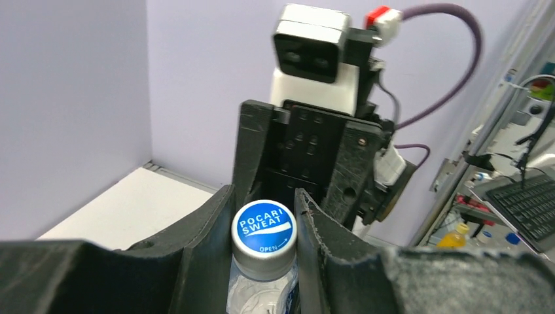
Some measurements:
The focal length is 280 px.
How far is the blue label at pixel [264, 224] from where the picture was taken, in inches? 4.9 in
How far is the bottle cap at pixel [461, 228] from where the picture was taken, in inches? 31.1 in
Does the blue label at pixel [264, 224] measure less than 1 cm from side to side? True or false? false
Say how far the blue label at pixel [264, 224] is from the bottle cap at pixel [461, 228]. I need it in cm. 86.5 cm
